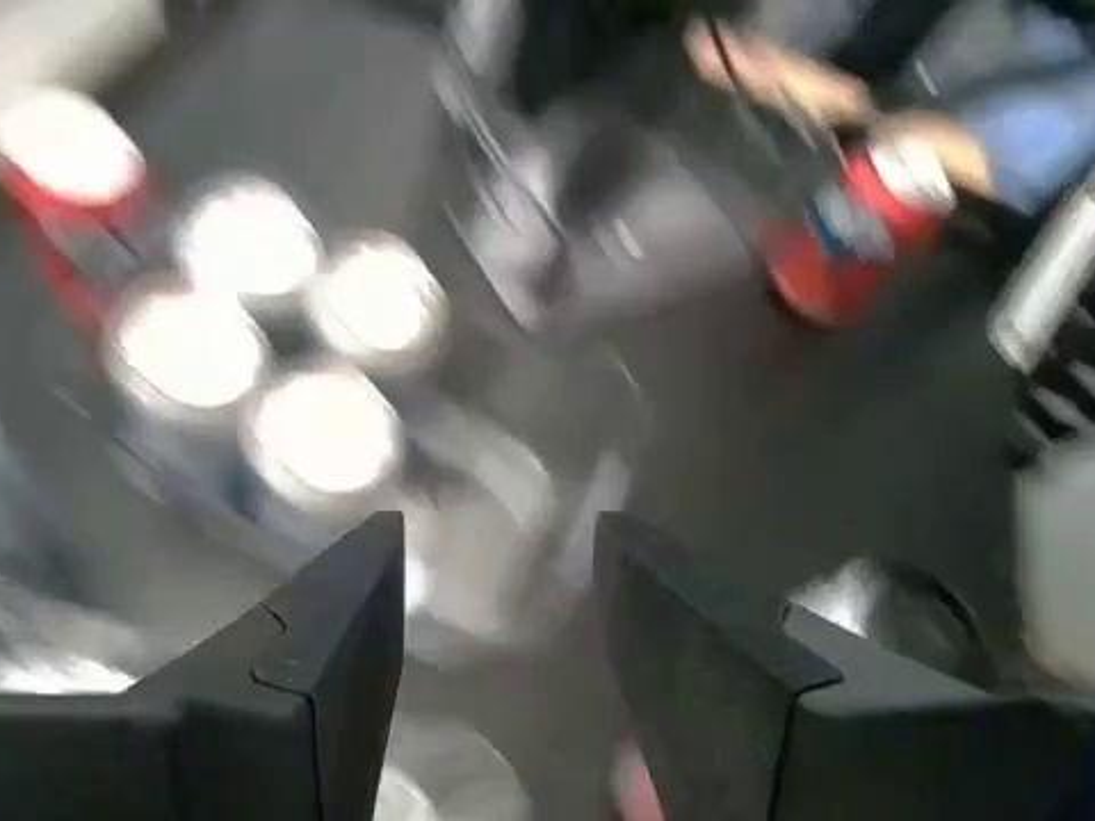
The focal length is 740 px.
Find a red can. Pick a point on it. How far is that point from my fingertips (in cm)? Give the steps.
Where the fingertips would meet: pixel (512, 546), depth ~ 11.0 cm
Red can: pixel (877, 215), depth ~ 50.2 cm
Ahead = object depth - fingertip depth = 50.2 - 11.0 = 39.2 cm
Right of the fingertips ~ 28.7 cm
Down from the fingertips ~ -15.7 cm
Straight-line distance = sqrt(ahead**2 + right**2 + down**2) = sqrt(39.2**2 + 28.7**2 + (-15.7)**2) = 51.1 cm
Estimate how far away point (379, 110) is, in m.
0.613
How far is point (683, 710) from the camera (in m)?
0.079
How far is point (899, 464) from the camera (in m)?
0.536
